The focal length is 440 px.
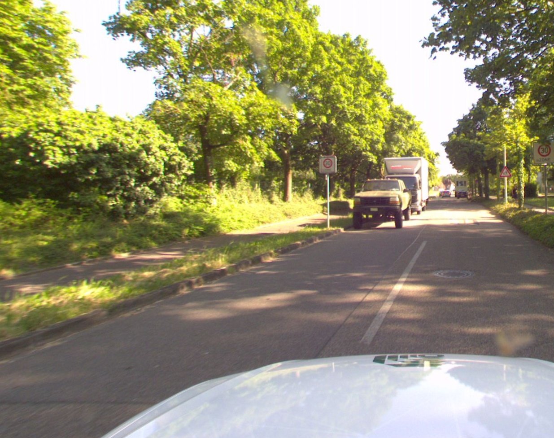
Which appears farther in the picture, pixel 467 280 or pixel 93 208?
pixel 93 208

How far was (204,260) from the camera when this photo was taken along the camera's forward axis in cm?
923

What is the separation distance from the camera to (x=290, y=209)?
23.6m

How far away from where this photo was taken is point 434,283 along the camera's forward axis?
21.9 ft

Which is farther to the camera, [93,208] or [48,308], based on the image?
[93,208]

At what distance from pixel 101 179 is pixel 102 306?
812 centimetres

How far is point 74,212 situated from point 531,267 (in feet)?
38.7

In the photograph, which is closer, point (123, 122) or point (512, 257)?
point (512, 257)

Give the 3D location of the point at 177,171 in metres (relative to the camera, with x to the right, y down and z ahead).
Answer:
(-3.04, -1.64, 16.15)

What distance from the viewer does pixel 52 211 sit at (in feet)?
43.8

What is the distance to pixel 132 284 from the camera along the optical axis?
26.2ft

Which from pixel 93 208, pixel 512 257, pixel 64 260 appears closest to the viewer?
pixel 512 257

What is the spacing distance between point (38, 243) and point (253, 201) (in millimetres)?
11279

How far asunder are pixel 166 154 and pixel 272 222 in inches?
265

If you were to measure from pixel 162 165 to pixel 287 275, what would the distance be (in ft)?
26.0

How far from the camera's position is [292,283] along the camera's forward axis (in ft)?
24.9

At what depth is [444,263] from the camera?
8.49 metres

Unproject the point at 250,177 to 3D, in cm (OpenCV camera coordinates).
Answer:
(-108, -214, 2359)

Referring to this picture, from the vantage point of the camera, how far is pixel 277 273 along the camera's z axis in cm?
877

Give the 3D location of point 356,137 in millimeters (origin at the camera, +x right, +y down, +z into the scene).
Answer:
(4680, -4615, 24719)

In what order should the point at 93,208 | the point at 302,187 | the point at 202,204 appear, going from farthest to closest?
1. the point at 302,187
2. the point at 202,204
3. the point at 93,208

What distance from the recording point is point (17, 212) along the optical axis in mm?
12914

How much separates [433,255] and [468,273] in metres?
2.19
